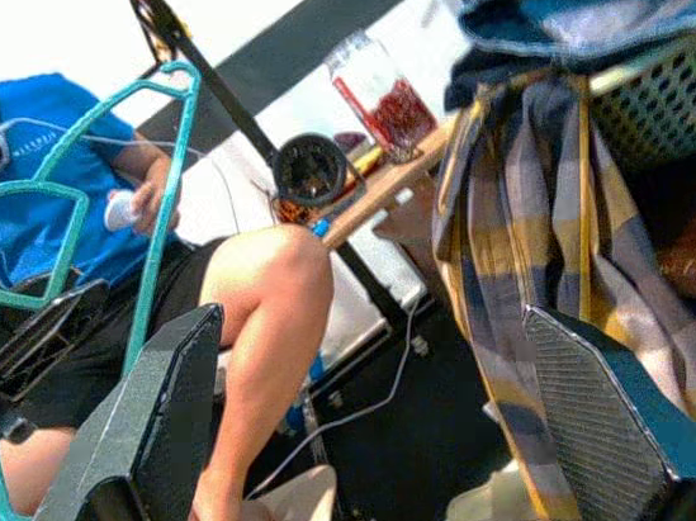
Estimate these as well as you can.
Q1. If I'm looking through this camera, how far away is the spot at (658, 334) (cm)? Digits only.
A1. 29.1

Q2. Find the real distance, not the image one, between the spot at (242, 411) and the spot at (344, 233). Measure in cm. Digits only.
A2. 36.3

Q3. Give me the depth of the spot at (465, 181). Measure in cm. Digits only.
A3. 36.2

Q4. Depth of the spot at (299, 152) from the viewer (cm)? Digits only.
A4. 104.8

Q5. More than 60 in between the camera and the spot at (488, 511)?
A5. No

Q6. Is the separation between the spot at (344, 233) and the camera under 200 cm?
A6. Yes

